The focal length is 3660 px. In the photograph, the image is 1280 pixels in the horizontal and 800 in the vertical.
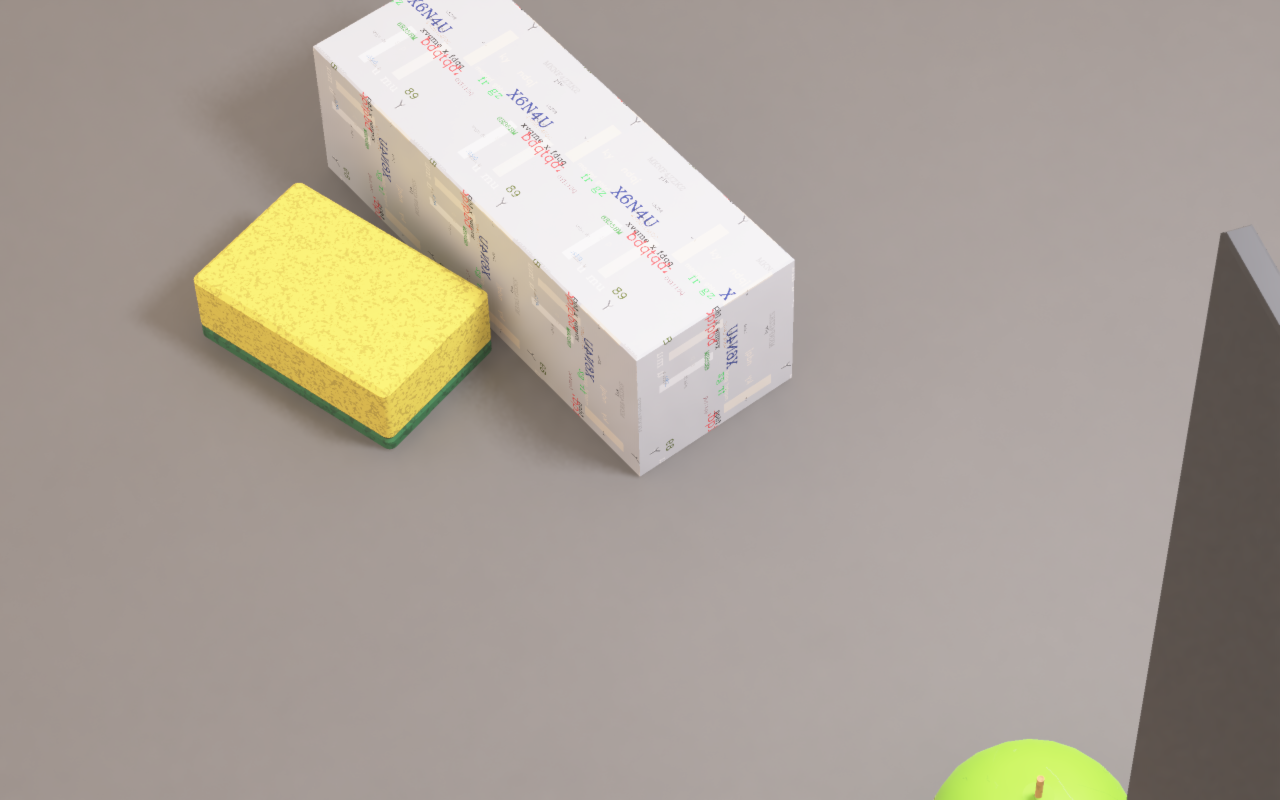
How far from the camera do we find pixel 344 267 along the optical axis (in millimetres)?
1364

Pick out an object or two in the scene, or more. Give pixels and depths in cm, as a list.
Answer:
- box (560, 218): 132.9 cm

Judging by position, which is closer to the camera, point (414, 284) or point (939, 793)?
point (939, 793)

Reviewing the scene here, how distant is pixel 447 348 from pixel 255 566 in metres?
0.108

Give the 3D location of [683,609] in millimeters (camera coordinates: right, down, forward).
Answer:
(16, 75, 1308)

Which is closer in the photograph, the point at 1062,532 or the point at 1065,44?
the point at 1062,532

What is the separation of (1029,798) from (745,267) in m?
0.238

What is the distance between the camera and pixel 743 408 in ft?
4.468

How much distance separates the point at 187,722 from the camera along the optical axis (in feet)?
4.209

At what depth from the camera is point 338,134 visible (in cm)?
141.2

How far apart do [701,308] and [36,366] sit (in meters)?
0.263

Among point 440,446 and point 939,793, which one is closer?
point 939,793

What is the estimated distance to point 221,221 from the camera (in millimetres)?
1424

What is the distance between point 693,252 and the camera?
1.319 metres

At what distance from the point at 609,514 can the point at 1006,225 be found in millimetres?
205

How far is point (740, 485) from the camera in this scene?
1341 mm

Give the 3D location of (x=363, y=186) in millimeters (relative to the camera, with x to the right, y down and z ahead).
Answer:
(-107, -83, 1419)

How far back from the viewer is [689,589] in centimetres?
131.4
